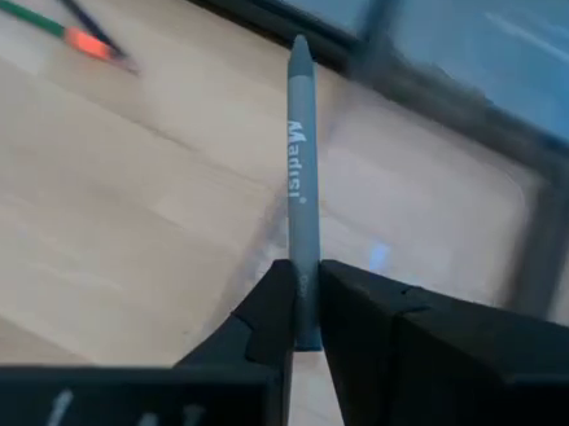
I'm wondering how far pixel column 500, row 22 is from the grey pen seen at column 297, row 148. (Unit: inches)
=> 11.9 in
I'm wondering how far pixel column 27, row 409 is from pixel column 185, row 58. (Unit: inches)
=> 11.4 in
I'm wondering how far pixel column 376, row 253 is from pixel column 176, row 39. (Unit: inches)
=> 7.9 in
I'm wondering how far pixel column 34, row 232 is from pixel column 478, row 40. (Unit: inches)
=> 13.2 in
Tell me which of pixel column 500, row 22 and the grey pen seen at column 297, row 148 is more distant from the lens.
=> Pixel column 500, row 22
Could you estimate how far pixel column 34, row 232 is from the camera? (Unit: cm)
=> 24.9 cm
